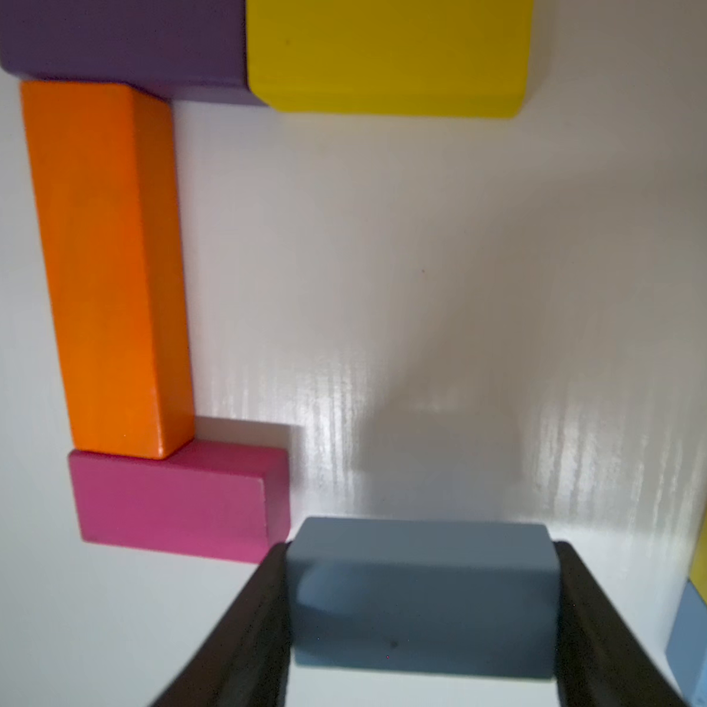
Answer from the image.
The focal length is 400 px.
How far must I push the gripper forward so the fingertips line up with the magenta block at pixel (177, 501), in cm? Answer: 2.4 cm
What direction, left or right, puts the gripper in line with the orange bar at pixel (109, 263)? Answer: left
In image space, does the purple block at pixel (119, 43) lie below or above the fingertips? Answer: above
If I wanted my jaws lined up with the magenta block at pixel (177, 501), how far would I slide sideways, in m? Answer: 0.072 m to the left
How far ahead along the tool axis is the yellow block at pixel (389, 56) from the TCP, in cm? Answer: 4.5 cm
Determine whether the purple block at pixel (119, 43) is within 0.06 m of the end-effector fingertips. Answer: no
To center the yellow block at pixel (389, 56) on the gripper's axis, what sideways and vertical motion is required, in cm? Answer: 0.6 cm to the left / 10.3 cm up
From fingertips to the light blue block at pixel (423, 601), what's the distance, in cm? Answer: 1.5 cm
